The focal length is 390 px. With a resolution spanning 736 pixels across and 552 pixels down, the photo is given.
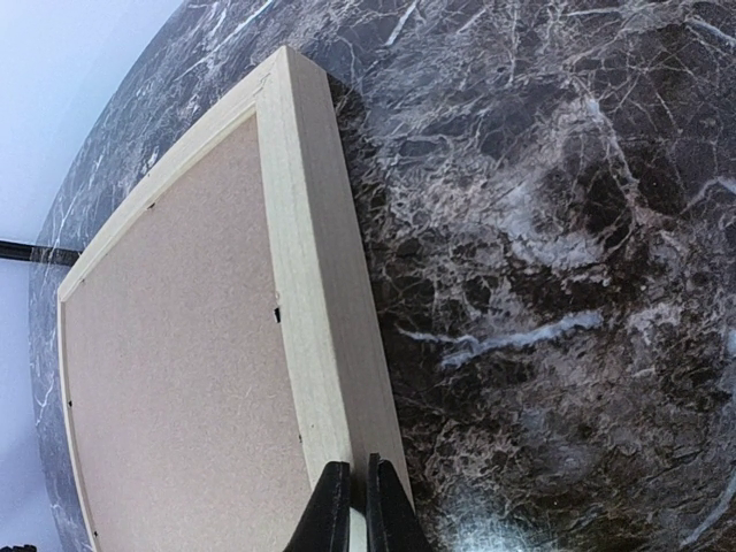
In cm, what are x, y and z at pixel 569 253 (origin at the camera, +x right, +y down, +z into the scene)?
(5.5, -0.6, 9.2)

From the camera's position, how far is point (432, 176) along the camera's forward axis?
0.118m

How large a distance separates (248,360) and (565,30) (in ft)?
0.520

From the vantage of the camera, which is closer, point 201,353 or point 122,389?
point 201,353

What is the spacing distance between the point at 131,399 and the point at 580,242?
240mm

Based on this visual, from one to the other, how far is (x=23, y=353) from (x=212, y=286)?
2.596 feet

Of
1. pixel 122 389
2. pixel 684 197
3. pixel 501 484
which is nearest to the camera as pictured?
pixel 684 197

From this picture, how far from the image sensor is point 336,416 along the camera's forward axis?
10.1cm

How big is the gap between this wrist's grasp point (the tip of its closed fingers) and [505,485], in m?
0.042

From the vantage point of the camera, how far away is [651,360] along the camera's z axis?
0.077 metres

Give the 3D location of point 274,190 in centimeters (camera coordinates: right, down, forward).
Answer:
(-2.7, -2.8, 12.4)

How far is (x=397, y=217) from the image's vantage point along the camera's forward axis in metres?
0.125

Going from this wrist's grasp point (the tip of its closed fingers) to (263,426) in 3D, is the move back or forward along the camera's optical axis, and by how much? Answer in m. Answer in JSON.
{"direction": "forward", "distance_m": 0.042}

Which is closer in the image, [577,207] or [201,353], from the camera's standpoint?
[577,207]

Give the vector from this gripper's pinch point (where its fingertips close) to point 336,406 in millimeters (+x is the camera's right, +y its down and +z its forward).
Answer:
(-6, -17, 8)

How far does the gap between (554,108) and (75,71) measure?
0.491m

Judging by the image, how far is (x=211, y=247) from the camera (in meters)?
0.162

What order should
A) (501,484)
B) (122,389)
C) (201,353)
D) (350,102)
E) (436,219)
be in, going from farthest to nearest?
(122,389)
(201,353)
(350,102)
(436,219)
(501,484)

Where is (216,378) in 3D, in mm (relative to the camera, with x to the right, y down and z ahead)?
(-59, 43, 154)

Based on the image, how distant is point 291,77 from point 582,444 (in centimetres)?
14.9

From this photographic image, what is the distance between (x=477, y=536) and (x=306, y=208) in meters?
0.112

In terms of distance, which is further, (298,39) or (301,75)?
(298,39)

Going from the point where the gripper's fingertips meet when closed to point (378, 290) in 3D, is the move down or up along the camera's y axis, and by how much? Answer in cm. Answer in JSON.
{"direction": "up", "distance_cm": 4.8}

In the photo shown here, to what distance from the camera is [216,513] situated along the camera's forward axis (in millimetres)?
151

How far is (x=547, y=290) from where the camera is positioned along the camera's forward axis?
95 millimetres

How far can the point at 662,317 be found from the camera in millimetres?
76

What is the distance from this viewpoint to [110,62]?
0.340m
